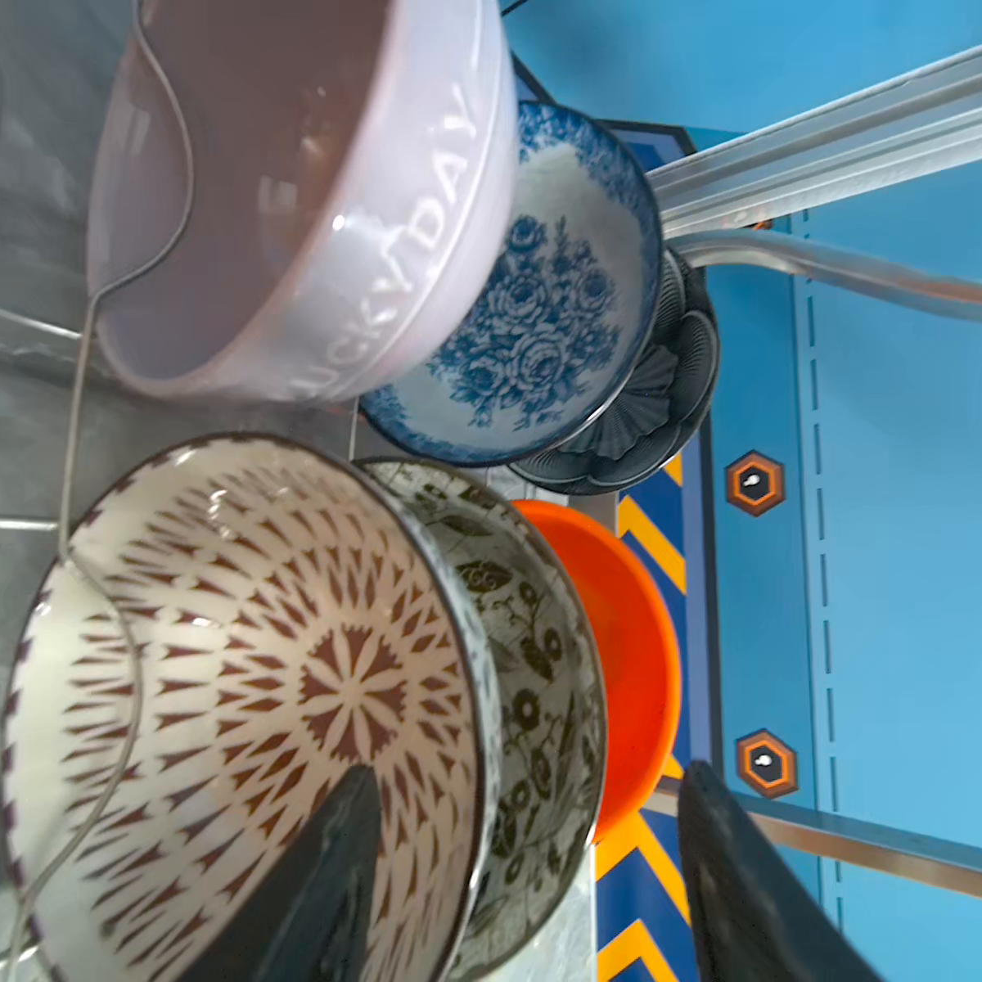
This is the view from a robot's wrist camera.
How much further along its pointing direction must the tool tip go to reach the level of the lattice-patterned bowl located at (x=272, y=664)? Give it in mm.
47 mm
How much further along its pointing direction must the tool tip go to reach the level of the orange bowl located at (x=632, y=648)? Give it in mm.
88 mm
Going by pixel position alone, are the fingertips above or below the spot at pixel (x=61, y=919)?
above
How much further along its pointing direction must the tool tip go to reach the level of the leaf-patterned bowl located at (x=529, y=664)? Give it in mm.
65 mm
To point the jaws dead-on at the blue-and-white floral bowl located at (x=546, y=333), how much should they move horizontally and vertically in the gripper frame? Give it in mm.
4 mm to the right / 36 mm up
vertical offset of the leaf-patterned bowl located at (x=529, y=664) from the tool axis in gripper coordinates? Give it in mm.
35 mm down
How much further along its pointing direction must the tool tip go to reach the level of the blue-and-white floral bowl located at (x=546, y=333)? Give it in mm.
167 mm
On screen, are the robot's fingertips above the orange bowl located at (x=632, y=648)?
no
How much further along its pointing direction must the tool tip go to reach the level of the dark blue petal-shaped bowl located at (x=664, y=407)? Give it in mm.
199 mm
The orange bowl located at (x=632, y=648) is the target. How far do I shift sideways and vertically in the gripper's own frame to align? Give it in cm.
3.4 cm to the right / 4.9 cm down
